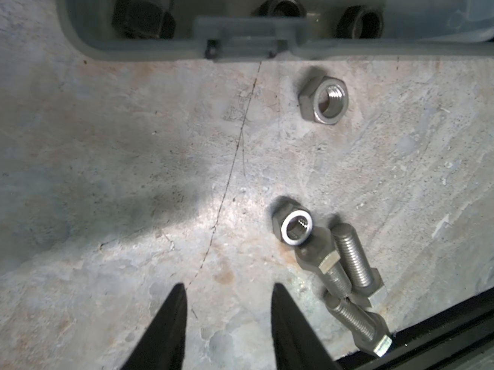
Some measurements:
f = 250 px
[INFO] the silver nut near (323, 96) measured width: 28mm.
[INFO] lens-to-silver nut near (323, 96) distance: 141mm.
